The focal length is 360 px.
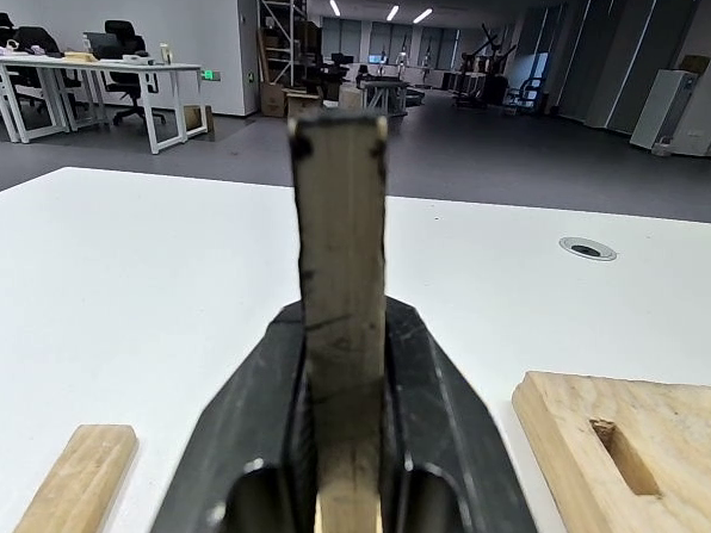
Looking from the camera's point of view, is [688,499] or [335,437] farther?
[688,499]

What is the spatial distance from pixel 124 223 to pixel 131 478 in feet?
0.994

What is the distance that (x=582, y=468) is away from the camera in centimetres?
14.4

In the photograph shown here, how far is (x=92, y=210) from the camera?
40.4 centimetres

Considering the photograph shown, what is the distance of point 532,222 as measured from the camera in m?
0.482

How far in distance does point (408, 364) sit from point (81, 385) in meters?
0.214

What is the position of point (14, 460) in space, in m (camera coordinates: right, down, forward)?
(-0.153, 0.087, 0.156)

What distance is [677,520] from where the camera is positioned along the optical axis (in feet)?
0.412

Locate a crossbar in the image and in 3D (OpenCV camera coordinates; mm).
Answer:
[340,282], at (-2, 2, 54)

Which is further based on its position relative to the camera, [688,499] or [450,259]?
[450,259]

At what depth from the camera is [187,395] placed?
197 mm

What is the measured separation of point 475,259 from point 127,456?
1.067ft

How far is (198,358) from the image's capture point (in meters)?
0.222

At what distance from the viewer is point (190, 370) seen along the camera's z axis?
8.37 inches

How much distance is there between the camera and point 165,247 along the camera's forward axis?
344 millimetres

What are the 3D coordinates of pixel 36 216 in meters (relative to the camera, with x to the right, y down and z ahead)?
(-0.332, -0.052, 0.381)

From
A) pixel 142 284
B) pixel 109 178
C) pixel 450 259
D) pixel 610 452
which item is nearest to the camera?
pixel 610 452

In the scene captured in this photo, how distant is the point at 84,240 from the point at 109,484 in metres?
0.278
